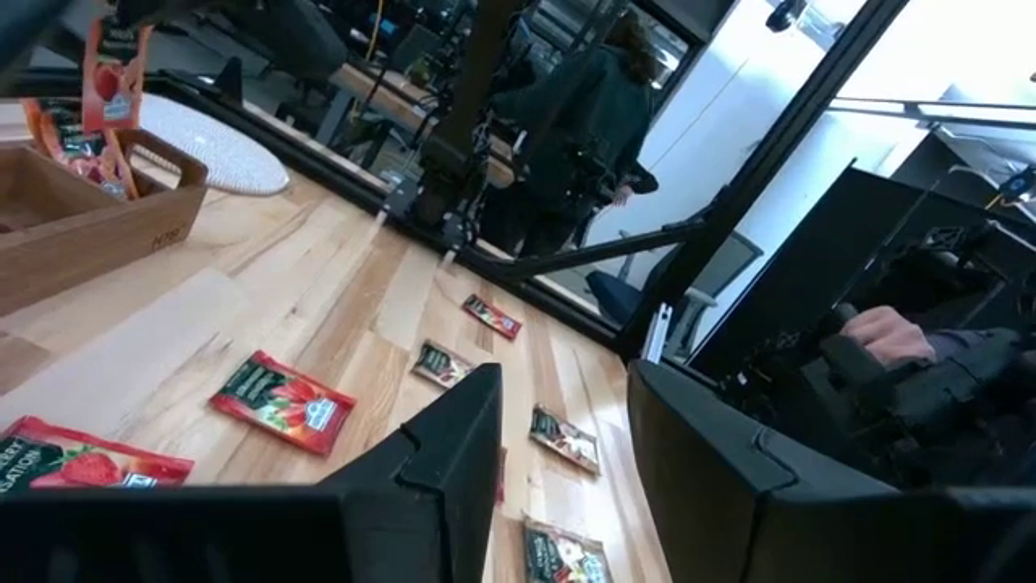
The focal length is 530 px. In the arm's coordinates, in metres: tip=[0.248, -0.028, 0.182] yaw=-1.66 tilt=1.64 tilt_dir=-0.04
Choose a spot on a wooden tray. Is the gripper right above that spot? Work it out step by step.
Wooden tray: at (76, 234)
Where the gripper would land: below the picture
Error right in the picture ≈ -0.223 m
Error up in the picture ≈ 0.191 m
Picture right, in the arm's axes = (cos(yaw), sin(yaw)) = (cos(-1.66), sin(-1.66)) = (-0.089, -0.996)
Picture up, in the arm's axes = (-sin(yaw), cos(yaw)) = (0.996, -0.089)
Move = error right × picture right + error up × picture up = -0.223 × (-0.089, -0.996) + 0.191 × (0.996, -0.089) = (0.210, 0.205) m
Target = tip + move = (0.248, -0.028) + (0.210, 0.205) = (0.458, 0.177) m
Distance to move = √(0.210² + 0.205²) = 0.293 m
Lined up (within 0.02 m)? 0.293 ≥ 0.02, so no
